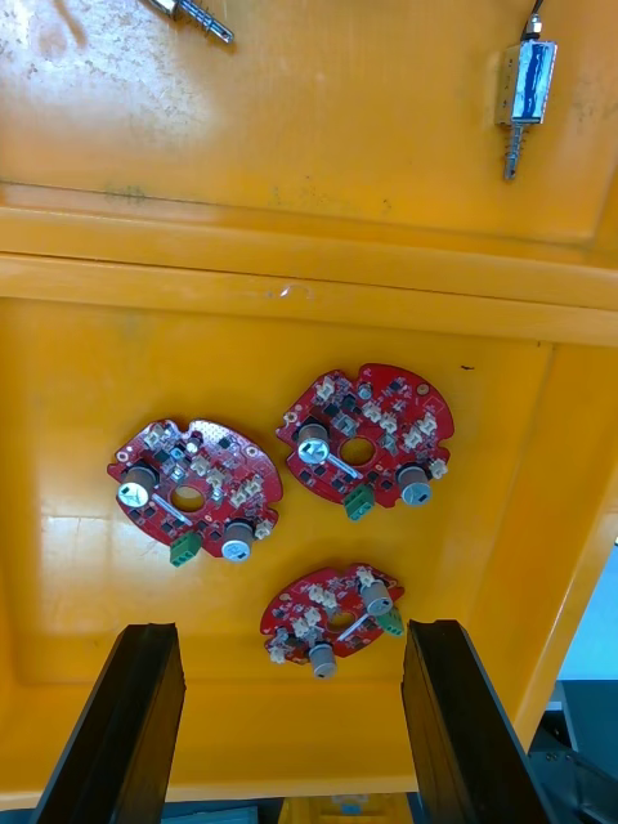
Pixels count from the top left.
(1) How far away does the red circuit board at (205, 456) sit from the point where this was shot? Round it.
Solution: 27 centimeters
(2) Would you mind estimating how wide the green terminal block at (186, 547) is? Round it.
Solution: 2 centimeters
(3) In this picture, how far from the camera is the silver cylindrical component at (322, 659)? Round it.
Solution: 32 centimeters
